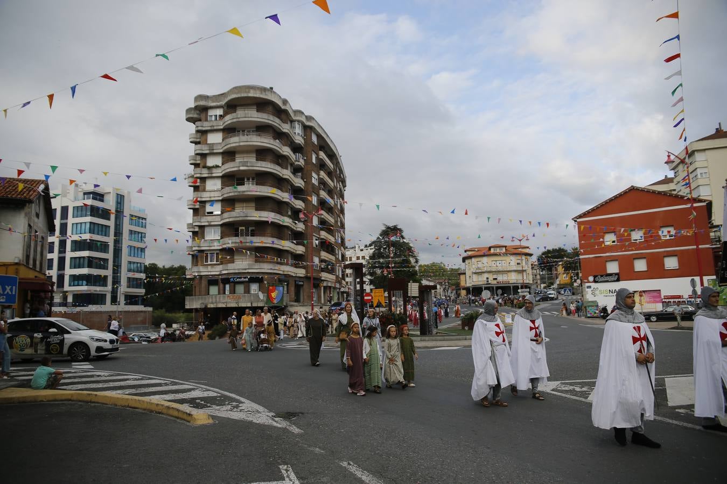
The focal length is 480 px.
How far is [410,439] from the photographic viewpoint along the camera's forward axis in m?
6.14

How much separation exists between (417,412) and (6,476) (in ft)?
17.8

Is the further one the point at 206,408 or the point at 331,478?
the point at 206,408

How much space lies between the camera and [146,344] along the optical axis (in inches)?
1092

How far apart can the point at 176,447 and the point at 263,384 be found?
4.99 m

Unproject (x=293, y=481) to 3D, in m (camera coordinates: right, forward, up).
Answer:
(-0.68, 4.68, -2.34)

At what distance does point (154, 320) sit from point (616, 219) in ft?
186

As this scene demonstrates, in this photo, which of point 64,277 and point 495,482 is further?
point 64,277

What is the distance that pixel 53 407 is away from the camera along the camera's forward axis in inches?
332

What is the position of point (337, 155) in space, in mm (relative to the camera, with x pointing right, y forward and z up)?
(-3618, 67750, 12226)

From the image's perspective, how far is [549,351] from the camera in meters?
16.7

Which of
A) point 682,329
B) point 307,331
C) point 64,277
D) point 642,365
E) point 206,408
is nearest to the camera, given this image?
point 642,365

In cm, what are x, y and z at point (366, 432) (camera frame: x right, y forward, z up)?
(4, 656, -261)

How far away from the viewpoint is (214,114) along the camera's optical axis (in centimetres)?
5016

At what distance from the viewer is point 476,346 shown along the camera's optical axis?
28.3 ft

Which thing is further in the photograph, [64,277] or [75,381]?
[64,277]

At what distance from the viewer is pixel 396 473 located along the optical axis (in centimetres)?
487

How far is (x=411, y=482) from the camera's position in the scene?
4629 mm

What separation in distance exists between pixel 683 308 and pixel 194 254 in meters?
43.0

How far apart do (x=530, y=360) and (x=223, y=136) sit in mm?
45802

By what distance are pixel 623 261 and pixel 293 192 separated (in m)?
33.9

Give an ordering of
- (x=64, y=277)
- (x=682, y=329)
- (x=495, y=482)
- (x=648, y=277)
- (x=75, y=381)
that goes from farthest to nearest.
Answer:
(x=64, y=277) > (x=648, y=277) > (x=682, y=329) > (x=75, y=381) > (x=495, y=482)

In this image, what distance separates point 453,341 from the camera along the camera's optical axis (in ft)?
75.1
